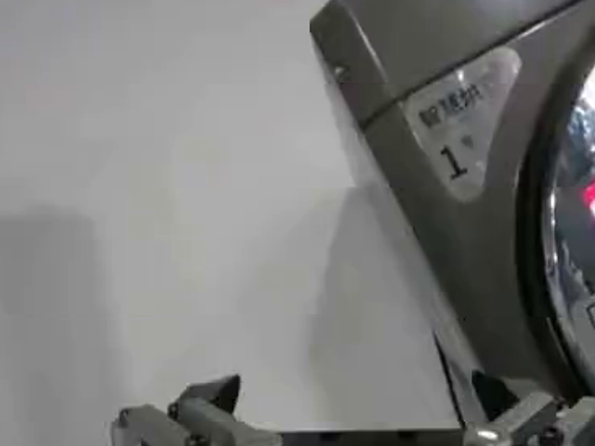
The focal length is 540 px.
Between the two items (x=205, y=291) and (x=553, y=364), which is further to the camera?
(x=205, y=291)

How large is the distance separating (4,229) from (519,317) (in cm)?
142.5

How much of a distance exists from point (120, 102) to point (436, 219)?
3.904 feet

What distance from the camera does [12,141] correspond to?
61.05 inches

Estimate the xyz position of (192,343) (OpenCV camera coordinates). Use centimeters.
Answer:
(-27.6, 31.9, 142.4)

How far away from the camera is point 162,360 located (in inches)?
56.19

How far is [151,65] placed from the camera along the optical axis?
1.531 meters

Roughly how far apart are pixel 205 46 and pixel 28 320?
0.885 meters

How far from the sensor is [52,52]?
156.9 cm

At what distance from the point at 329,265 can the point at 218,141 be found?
45.0 cm

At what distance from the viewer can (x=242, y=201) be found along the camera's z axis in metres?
1.454

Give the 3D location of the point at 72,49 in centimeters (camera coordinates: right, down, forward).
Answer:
(-62.0, -47.8, 156.4)

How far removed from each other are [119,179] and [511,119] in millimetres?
1178

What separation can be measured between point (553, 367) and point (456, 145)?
0.836 feet

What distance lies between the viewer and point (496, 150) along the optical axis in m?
0.562

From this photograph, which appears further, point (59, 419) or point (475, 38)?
point (59, 419)

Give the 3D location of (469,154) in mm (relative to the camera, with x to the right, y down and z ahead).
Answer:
(185, -73, 566)

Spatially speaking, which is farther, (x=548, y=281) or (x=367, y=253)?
(x=367, y=253)

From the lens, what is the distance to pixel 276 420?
1.372m

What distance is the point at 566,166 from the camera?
0.513 m

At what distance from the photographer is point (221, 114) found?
4.891 feet
